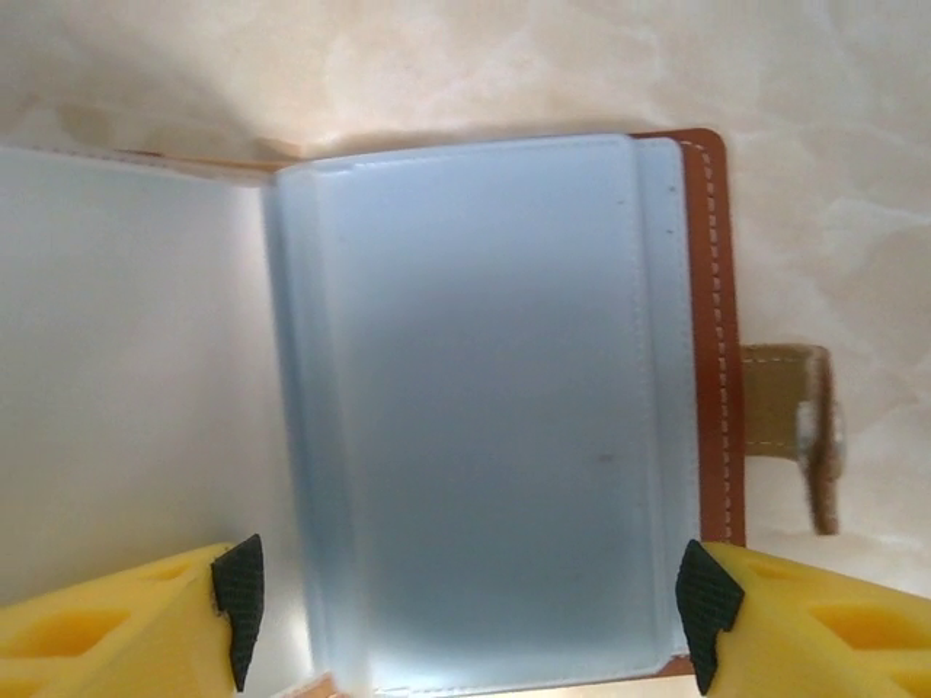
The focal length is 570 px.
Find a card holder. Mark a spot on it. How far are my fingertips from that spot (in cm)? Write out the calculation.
Where the fingertips would meet: pixel (469, 571), depth ~ 9.3 cm
Card holder: pixel (480, 378), depth ~ 10.4 cm
Ahead = object depth - fingertip depth = 10.4 - 9.3 = 1.1 cm
Right of the fingertips ~ 0.2 cm
Down from the fingertips ~ -3.1 cm
Total distance = sqrt(ahead**2 + right**2 + down**2) = sqrt(1.1**2 + 0.2**2 + (-3.1)**2) = 3.3 cm
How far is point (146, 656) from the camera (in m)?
0.06
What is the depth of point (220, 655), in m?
0.08
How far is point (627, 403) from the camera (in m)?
0.10
